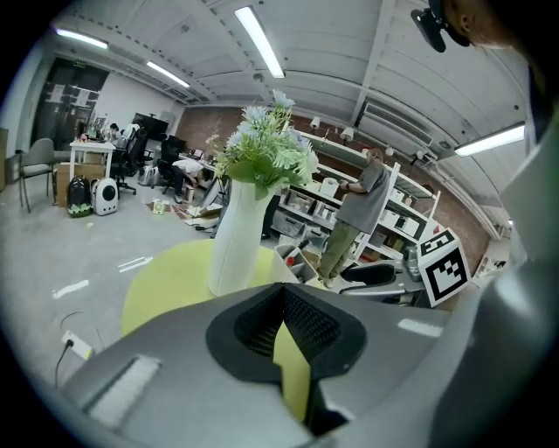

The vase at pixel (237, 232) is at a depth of 0.21 meters.
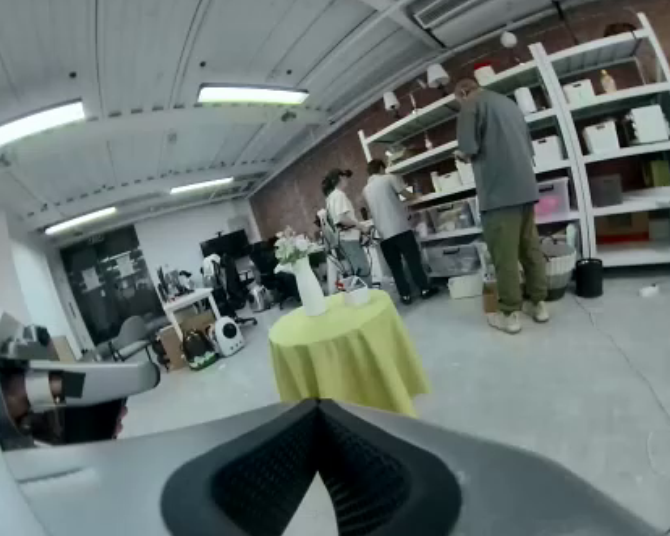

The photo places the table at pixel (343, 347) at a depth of 0.71 meters.
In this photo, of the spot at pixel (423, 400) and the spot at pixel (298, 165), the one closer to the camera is the spot at pixel (423, 400).
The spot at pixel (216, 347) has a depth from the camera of 2.43 meters.
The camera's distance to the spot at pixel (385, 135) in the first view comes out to 1.76 meters.
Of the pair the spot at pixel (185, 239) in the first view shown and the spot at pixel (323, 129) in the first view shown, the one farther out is the spot at pixel (323, 129) in the first view shown.
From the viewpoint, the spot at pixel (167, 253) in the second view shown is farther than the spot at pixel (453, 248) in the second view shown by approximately 2.30 meters.
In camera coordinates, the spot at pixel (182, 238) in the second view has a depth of 4.85 meters.
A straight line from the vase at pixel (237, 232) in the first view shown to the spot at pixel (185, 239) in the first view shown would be 1.49 meters long.
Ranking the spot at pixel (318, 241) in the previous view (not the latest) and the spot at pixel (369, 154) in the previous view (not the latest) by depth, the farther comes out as the spot at pixel (318, 241) in the previous view (not the latest).
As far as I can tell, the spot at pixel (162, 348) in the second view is 2.47 meters from the camera.
